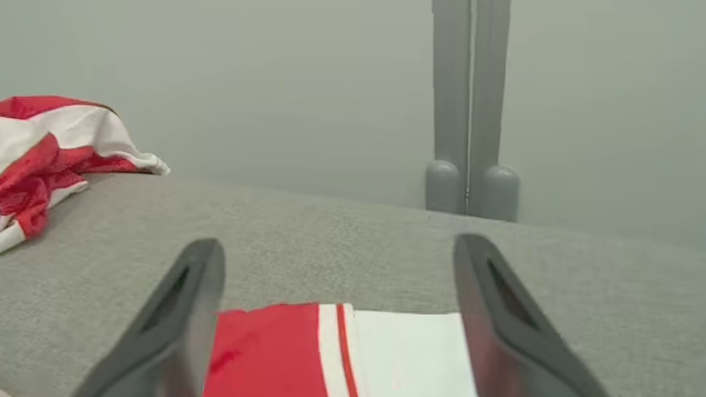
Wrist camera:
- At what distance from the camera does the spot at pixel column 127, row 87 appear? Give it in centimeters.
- 79 cm
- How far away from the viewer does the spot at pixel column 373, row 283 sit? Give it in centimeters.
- 31 cm
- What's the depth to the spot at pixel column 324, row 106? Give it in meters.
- 0.69 m
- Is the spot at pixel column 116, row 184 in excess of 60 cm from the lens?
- no
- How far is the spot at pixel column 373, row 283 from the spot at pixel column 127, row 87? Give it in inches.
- 24 in
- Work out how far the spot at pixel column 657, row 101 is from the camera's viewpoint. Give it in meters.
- 0.55 m
